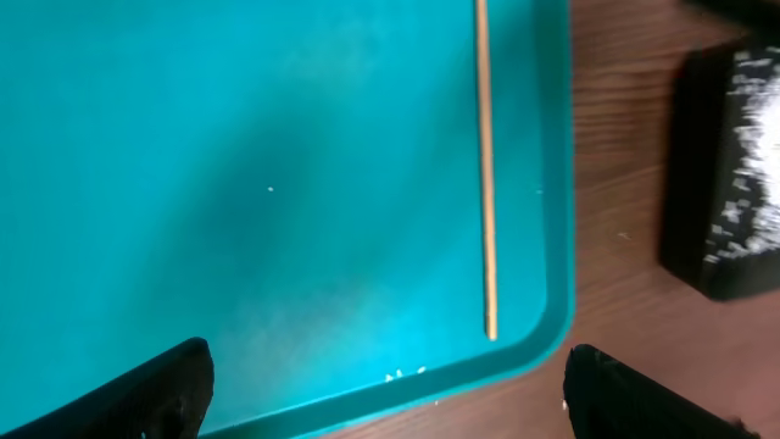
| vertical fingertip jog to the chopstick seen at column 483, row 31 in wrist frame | up by 70 mm |
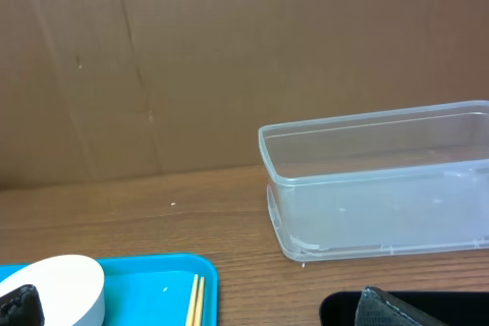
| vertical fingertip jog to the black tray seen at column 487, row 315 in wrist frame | down by 123 mm |
